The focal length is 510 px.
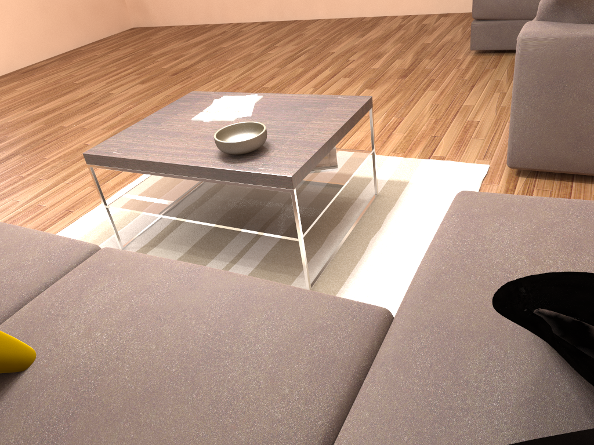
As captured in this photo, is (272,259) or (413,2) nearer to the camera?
(272,259)

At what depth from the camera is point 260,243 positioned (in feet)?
8.35

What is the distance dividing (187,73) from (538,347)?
17.0ft

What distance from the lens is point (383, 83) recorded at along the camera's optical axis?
14.4 ft

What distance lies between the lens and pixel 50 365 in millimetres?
1196

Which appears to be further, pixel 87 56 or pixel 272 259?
pixel 87 56

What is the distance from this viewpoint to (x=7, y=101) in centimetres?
564

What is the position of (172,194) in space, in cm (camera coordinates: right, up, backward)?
(-62, 14, -255)

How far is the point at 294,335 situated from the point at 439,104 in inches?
120

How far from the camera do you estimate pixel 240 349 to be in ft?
3.80

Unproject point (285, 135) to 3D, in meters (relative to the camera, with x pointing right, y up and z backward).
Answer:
(-0.05, 0.38, -2.23)

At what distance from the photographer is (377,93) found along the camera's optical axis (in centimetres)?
420

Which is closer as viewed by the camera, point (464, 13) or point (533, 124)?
point (533, 124)

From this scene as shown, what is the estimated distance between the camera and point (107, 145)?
243 cm

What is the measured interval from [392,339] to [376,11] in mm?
6387

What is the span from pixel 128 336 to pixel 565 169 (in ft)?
7.51

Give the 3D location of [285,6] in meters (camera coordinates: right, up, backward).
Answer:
(-0.16, 3.05, -7.25)

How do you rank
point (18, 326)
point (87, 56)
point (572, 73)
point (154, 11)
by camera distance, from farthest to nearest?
point (154, 11) → point (87, 56) → point (572, 73) → point (18, 326)

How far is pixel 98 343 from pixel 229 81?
13.9 feet

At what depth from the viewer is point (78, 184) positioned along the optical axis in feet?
11.4

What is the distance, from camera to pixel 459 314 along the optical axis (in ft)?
3.82

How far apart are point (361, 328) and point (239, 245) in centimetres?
144

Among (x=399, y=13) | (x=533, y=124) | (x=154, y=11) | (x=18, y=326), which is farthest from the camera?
(x=154, y=11)
